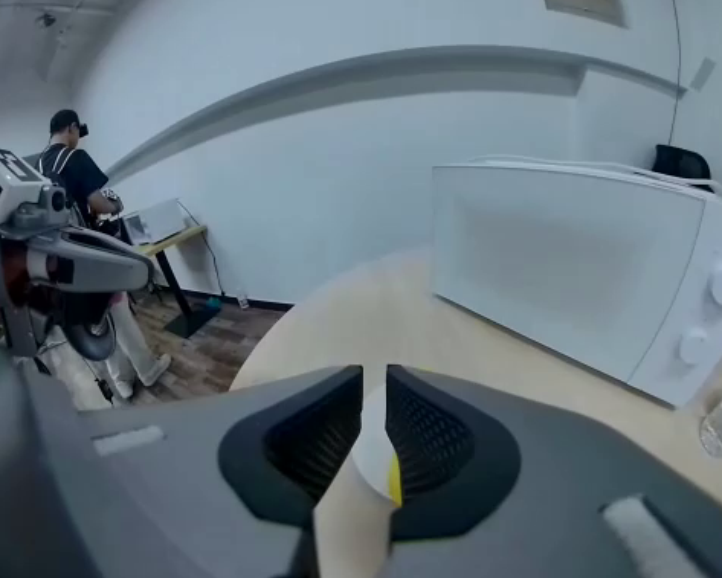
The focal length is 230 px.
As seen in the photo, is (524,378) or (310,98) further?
(310,98)

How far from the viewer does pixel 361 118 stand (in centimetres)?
93.3

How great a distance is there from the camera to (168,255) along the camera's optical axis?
1.949 metres

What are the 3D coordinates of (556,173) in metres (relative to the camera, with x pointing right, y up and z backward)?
(0.217, 0.123, -0.184)

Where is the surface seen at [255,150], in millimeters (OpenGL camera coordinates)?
(-646, 807, -1167)

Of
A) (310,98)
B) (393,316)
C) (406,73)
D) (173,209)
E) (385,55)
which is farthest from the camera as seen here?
(173,209)

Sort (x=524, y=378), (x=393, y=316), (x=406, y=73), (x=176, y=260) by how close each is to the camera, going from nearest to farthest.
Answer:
(x=524, y=378)
(x=393, y=316)
(x=406, y=73)
(x=176, y=260)

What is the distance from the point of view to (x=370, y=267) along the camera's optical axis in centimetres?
61.4

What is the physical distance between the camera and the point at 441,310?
41.7 centimetres

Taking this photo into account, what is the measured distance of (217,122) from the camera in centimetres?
113.7

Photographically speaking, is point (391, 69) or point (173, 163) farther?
point (173, 163)

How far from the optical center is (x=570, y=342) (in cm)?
24.3

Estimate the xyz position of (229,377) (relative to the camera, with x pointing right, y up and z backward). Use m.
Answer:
(-0.784, -0.545, -1.281)

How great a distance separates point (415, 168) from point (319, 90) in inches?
25.38

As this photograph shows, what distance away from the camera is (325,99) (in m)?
0.924

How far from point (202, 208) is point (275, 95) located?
3.382 feet

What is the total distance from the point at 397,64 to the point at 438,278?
105.1cm

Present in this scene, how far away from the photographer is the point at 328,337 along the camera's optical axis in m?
0.397

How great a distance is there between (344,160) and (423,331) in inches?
40.22

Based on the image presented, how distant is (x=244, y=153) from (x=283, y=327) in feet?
4.277

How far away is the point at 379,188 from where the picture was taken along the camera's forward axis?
43.07 inches

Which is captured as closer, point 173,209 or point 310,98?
point 310,98

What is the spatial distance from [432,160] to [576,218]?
0.931 m
